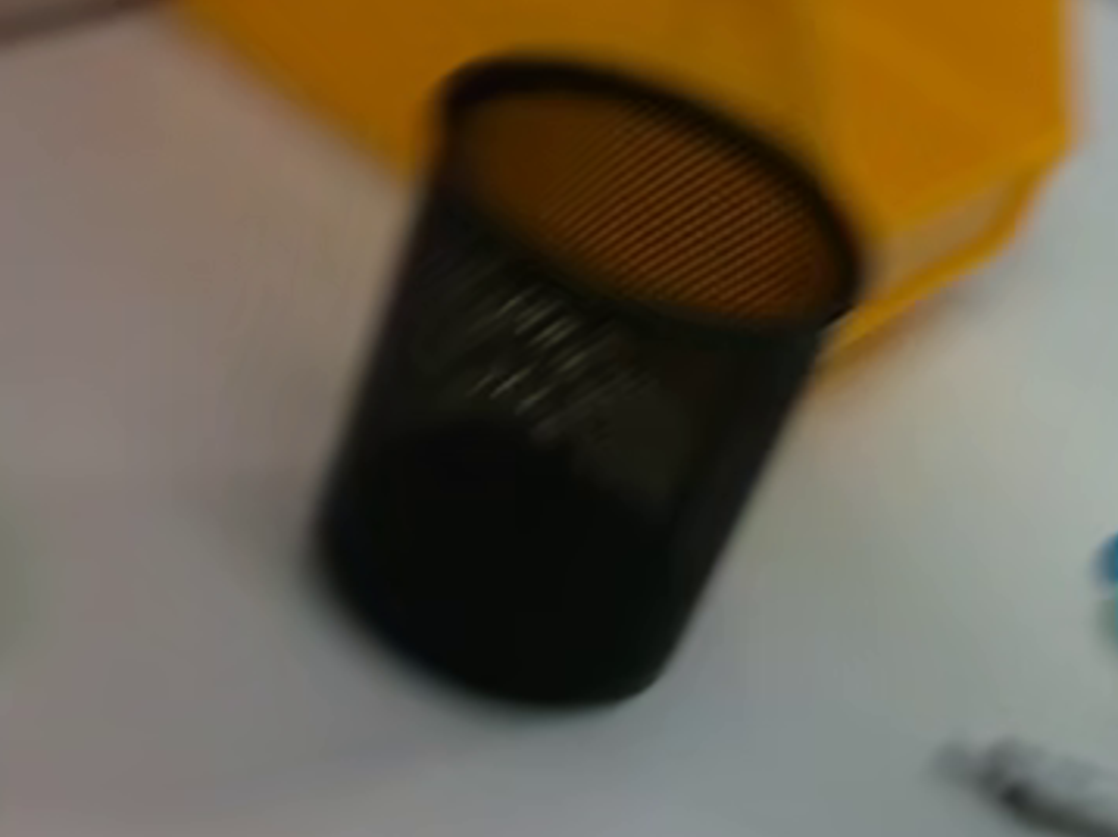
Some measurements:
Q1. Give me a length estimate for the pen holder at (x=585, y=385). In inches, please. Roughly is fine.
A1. I make the pen holder at (x=585, y=385) about 5 inches.

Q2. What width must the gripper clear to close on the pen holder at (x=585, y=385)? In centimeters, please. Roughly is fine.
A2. I'd put it at 7 centimeters.

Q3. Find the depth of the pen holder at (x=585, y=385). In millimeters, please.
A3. Around 319 millimeters.

